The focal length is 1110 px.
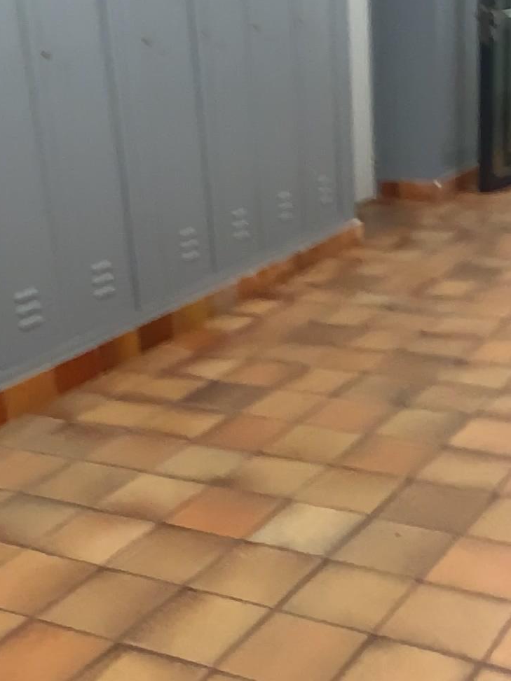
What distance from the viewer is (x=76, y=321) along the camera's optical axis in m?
4.13

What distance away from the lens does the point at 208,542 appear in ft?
9.40

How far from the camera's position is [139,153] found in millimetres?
4350

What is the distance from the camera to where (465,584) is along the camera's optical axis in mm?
2580

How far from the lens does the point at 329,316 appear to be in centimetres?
475

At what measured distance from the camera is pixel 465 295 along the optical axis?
16.1 ft

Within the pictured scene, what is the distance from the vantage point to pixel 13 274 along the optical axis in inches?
150

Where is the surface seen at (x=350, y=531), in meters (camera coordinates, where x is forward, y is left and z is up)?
(2.87, -0.25, -0.50)

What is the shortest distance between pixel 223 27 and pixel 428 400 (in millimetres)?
1938

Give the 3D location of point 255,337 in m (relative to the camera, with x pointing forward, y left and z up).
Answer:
(4.50, 0.00, 0.01)

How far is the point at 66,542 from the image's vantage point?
9.56 feet

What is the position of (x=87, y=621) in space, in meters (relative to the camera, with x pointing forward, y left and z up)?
(2.53, 0.38, -0.64)

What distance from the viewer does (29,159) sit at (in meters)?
3.83
